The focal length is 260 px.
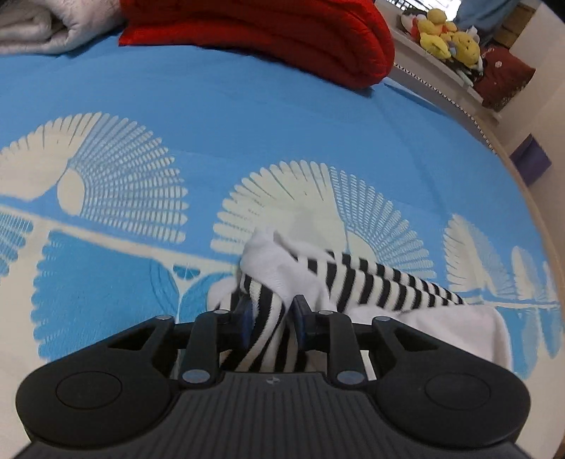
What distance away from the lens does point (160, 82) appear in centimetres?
30.1

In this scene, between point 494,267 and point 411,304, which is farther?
point 494,267

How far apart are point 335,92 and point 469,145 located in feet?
1.782

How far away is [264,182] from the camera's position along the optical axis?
0.863ft

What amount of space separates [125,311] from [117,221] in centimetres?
7.7

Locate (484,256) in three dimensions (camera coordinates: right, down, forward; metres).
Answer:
(0.367, 0.035, 0.350)

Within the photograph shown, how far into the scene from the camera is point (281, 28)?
0.359 m

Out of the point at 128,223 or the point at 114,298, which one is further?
the point at 128,223

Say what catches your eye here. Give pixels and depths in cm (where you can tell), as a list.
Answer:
- garment (268,317)
- folded red knit (282,38): 38.1 cm

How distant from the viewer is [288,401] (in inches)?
2.03

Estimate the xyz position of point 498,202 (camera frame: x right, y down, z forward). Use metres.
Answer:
(0.598, -0.093, 0.508)

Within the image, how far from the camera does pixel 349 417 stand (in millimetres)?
45

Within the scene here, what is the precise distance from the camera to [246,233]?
0.741 feet

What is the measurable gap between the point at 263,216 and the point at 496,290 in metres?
0.412

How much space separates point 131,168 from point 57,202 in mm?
82

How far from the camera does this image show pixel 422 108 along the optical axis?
24.07 inches

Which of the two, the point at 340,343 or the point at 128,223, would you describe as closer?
the point at 340,343

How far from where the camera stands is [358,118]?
1.345ft
